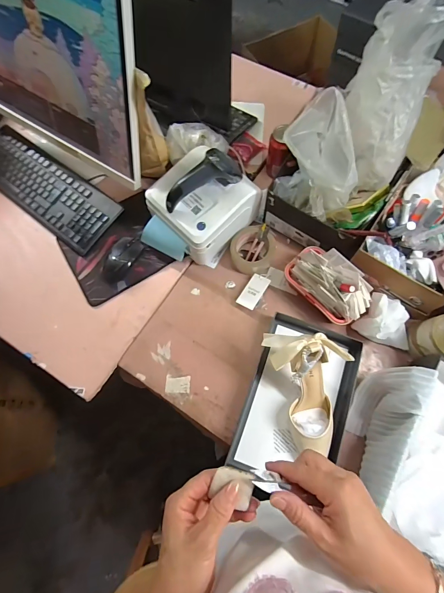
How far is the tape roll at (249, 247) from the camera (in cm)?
69.0
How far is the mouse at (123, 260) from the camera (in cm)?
69.7
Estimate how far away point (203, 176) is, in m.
0.56
